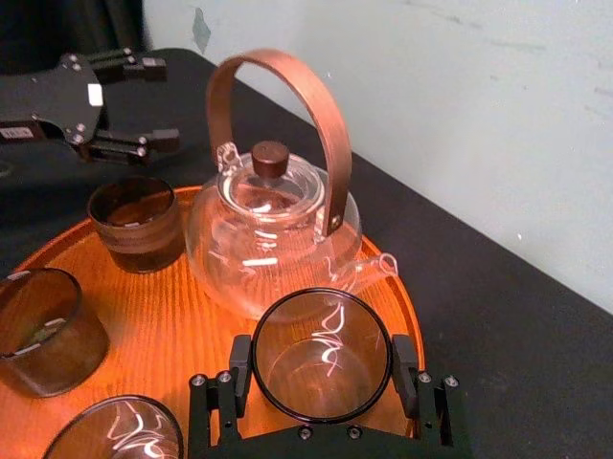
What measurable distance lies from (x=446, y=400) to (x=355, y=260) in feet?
0.436

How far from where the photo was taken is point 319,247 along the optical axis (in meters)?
0.263

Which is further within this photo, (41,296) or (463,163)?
(463,163)

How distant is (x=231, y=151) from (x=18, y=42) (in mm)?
781

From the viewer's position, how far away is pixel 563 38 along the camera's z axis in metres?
0.274

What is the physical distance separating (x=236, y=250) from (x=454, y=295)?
0.645ft

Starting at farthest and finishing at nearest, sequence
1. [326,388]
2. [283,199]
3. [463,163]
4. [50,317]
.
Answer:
[463,163] → [50,317] → [283,199] → [326,388]

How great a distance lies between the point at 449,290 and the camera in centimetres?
33.7

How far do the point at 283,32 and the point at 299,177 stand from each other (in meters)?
0.341

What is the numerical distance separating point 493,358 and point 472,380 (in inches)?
1.11

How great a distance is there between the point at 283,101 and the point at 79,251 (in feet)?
1.217

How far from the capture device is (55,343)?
224 millimetres

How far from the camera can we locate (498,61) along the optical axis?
0.316 meters

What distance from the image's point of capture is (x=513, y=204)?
14.19 inches

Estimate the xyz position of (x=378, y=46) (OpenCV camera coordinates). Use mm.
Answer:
(76, -205, 406)

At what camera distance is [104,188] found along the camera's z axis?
0.323m

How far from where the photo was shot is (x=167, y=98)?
597 millimetres

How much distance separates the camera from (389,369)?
17.3 centimetres

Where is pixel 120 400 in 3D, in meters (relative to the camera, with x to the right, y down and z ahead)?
(-0.099, 0.086, 0.195)

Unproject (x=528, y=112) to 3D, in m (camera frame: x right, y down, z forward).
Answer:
(0.184, -0.104, 0.314)

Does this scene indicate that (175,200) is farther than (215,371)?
Yes

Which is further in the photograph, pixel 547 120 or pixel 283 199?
pixel 547 120

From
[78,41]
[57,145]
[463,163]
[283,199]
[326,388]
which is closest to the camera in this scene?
[326,388]
